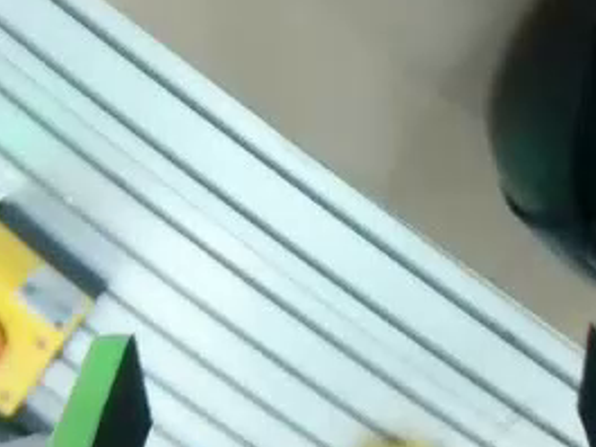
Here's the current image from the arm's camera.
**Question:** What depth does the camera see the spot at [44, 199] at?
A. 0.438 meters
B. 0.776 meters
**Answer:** A

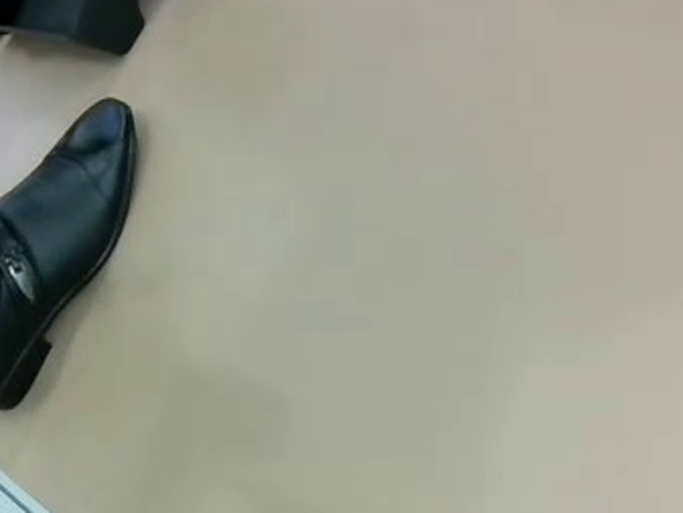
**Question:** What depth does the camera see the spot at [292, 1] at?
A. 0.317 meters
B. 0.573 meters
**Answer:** B

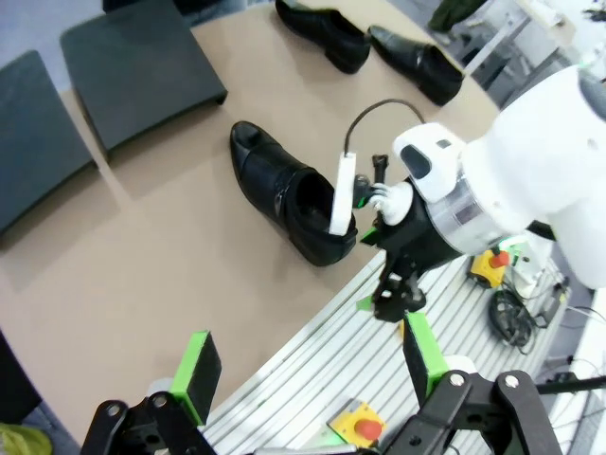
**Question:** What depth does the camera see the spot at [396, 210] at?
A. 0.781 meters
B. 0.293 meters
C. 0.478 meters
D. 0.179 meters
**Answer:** B

